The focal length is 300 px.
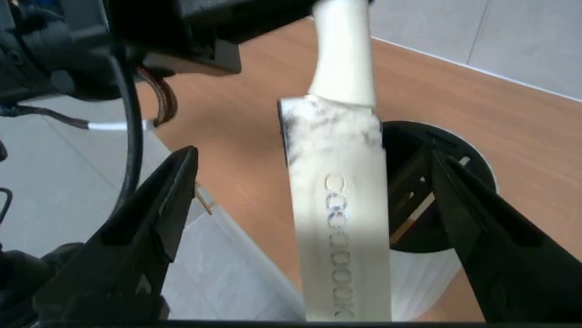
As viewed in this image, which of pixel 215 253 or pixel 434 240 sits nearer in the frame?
pixel 434 240

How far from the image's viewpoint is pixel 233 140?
629mm

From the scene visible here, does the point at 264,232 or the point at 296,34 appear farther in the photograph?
the point at 296,34

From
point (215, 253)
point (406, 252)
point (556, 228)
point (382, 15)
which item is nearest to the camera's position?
point (406, 252)

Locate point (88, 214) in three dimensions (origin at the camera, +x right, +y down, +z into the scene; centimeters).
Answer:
(-73.7, 19.0, 108.7)

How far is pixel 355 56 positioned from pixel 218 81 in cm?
72.9

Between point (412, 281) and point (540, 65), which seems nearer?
point (412, 281)

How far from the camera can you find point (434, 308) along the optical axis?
1.161ft

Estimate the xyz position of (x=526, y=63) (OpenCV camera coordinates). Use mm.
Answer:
(441, -185, 548)

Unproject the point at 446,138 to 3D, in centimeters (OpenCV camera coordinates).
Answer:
(14.9, -2.3, 28.0)

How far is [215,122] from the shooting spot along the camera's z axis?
0.687m

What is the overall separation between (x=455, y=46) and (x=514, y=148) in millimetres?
261

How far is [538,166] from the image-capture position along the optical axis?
468 mm

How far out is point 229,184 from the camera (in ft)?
1.793

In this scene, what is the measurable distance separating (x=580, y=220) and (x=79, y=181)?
1.271m

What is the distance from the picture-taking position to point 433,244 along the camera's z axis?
22.0 centimetres

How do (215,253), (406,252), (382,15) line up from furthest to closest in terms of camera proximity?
(215,253) → (382,15) → (406,252)

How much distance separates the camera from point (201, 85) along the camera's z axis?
0.816 meters

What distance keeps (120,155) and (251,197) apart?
28.44 inches

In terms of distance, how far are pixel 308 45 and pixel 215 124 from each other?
0.394 meters

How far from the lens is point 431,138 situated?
0.285 meters

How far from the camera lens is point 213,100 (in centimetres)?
75.4

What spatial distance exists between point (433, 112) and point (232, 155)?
0.408m
